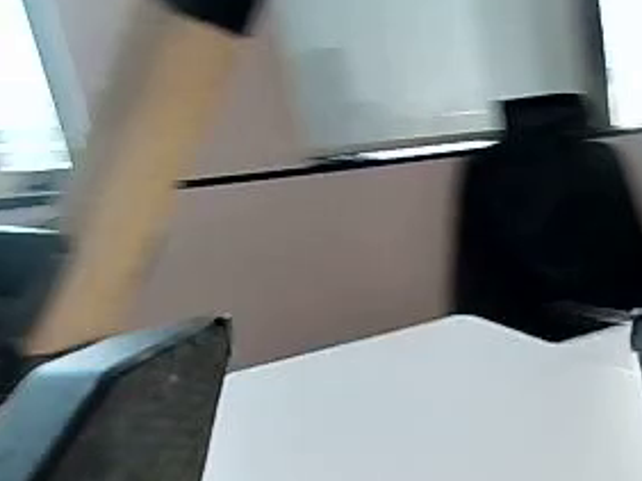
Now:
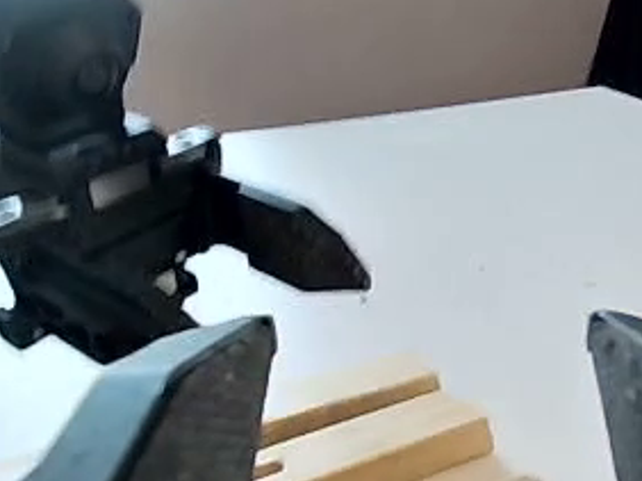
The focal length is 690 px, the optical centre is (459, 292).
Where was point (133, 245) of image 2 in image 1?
out of view
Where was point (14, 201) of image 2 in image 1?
out of view
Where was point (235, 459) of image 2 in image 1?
on the gripper
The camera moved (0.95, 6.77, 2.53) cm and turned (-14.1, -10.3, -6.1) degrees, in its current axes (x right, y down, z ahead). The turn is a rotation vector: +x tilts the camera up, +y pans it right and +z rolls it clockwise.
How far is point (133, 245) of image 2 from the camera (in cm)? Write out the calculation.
Match in image 1: out of view, so can't triangulate
Depth ≈ 24.2 cm
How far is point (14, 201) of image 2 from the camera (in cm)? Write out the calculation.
Match in image 1: out of view, so can't triangulate
Depth ≈ 22.7 cm
